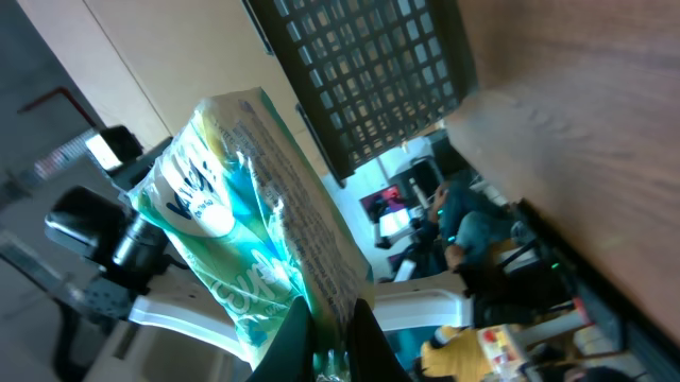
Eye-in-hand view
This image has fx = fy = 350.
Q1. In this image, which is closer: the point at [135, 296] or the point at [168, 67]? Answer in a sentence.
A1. The point at [135, 296] is nearer the lens.

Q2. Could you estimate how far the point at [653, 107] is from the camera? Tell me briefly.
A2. Estimated at 0.244 metres.

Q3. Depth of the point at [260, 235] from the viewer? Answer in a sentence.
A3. The camera is 0.091 metres from the point at [260, 235].

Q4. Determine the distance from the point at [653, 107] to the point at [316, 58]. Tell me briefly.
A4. Around 0.388 metres, point to point.

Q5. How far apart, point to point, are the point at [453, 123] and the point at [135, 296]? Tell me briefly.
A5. Best guess: 0.709 metres.

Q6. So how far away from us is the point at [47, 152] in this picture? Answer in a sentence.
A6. It's about 2.968 metres away.

